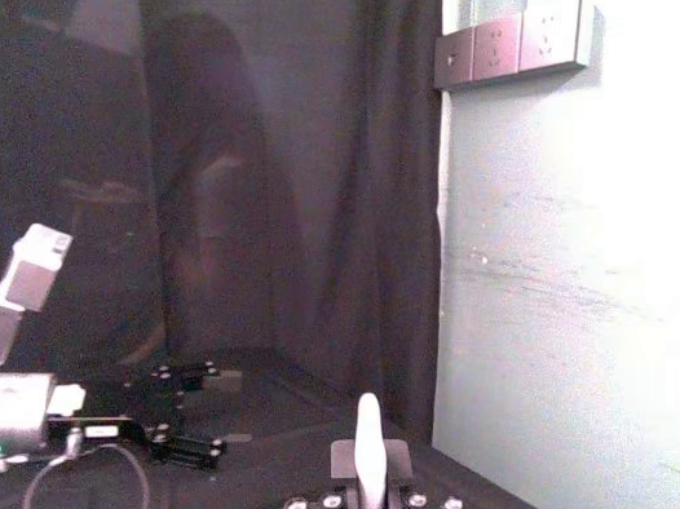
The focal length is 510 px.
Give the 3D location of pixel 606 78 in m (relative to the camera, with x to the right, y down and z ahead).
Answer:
(0.368, -0.243, 0.706)

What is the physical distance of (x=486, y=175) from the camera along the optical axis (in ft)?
2.886

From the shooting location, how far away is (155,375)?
44.0 centimetres

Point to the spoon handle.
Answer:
(369, 451)

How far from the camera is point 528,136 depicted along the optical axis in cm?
81.0

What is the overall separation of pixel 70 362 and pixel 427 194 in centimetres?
66.8

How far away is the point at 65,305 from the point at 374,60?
65.7cm

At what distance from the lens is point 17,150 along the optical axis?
0.719 metres

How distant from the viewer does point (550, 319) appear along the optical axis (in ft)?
2.611

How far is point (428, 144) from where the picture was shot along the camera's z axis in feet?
3.036

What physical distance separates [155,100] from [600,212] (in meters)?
0.683

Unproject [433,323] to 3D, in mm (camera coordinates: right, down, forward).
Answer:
(173, 128, 941)

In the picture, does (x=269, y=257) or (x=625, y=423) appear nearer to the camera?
(x=625, y=423)

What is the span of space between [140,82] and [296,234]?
353mm

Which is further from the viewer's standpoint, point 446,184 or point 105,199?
point 446,184

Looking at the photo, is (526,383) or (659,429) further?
(526,383)

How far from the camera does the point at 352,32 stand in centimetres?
88.2

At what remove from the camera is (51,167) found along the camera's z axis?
0.741 metres
